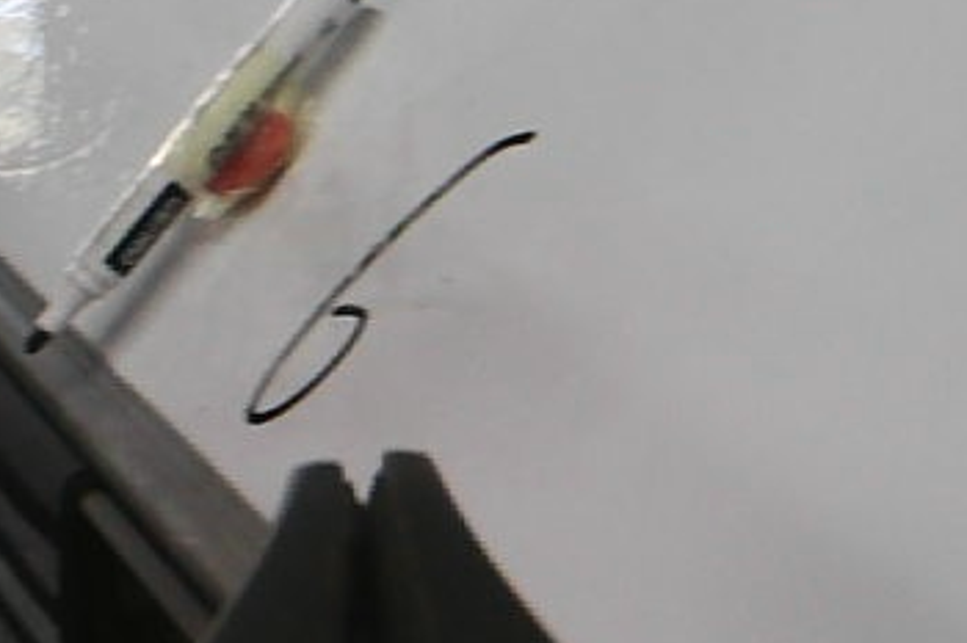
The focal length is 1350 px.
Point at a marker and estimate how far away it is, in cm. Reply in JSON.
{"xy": [233, 142], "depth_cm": 36.7}
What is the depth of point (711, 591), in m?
0.249
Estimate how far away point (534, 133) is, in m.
0.330
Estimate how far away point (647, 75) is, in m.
0.319
